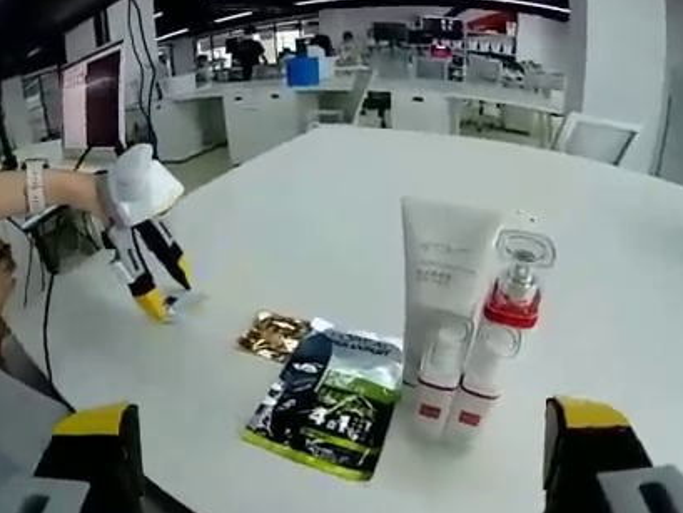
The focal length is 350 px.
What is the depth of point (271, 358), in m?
0.339
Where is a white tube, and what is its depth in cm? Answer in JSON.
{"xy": [448, 236], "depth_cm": 19.8}
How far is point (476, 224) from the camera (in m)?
0.189
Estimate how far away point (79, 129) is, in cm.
60.9
